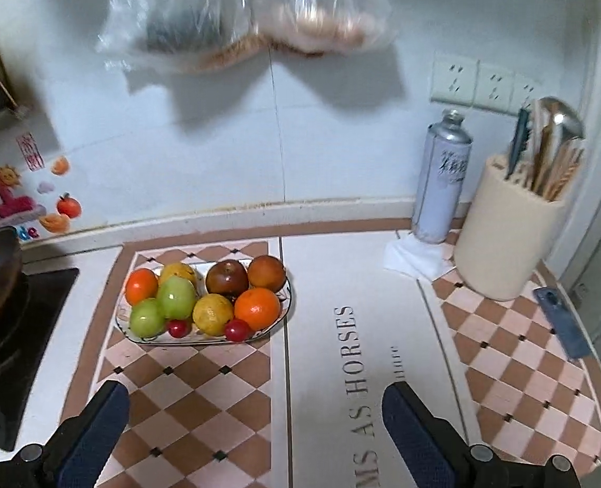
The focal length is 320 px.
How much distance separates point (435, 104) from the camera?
1.651ft

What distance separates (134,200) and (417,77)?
0.563 metres

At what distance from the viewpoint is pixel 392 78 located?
47.3cm

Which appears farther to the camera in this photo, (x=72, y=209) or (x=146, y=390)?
(x=72, y=209)

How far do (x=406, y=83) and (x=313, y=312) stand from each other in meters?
0.407

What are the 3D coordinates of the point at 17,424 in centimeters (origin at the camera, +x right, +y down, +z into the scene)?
(-43.4, 26.5, 29.8)

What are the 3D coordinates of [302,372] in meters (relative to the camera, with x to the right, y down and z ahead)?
(0.006, 0.166, 0.402)

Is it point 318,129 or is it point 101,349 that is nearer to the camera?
point 101,349

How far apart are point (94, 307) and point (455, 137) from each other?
2.235ft

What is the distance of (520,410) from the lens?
1.094 ft

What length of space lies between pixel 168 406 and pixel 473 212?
544 millimetres

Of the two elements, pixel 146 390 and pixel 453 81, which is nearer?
pixel 146 390

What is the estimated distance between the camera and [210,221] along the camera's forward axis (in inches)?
24.12

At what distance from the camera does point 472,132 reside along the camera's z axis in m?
0.536

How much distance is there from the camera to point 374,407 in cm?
36.1

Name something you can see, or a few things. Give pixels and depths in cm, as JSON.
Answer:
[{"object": "patterned oval plate", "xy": [124, 328], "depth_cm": 42.3}, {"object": "spray can", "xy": [441, 183], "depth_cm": 51.2}, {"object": "cloth", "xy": [412, 257], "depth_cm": 54.0}, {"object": "utensil holder", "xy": [510, 231], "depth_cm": 41.0}]

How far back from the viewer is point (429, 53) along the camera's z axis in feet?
1.443

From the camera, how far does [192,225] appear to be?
0.615 metres
